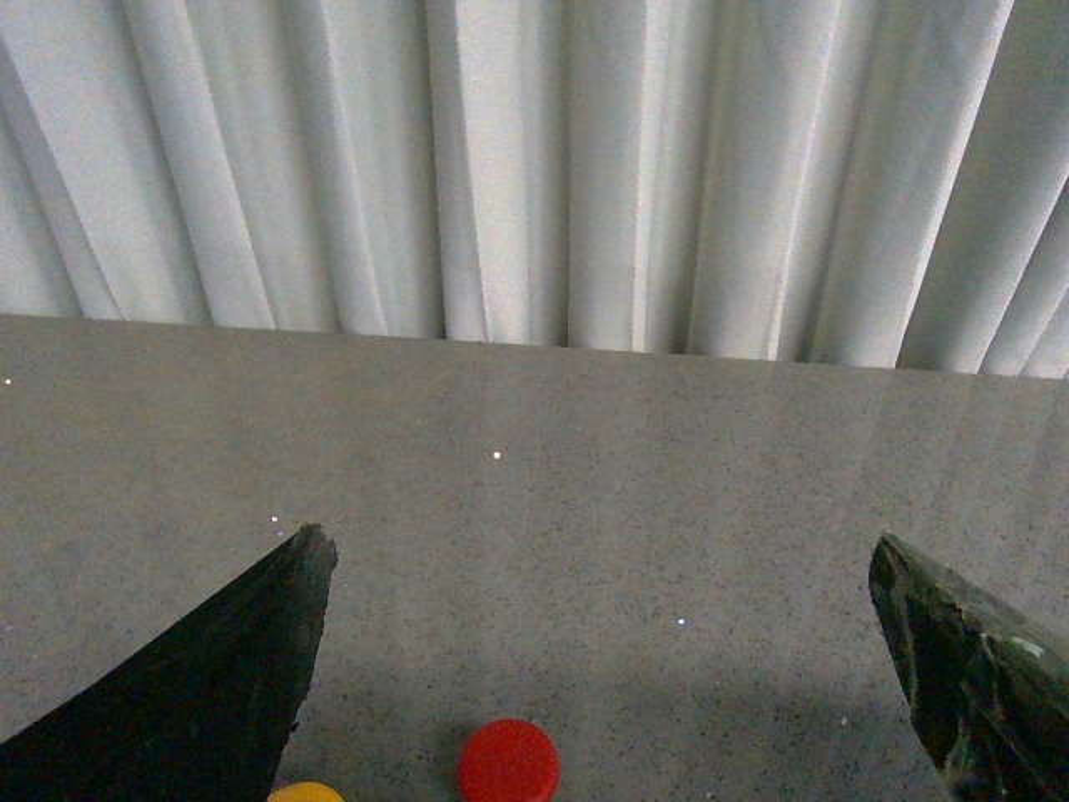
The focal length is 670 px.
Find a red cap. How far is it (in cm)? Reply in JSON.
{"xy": [510, 761], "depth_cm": 25.1}
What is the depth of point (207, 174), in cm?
63.2
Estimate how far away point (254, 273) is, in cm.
69.7
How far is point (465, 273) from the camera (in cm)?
66.1
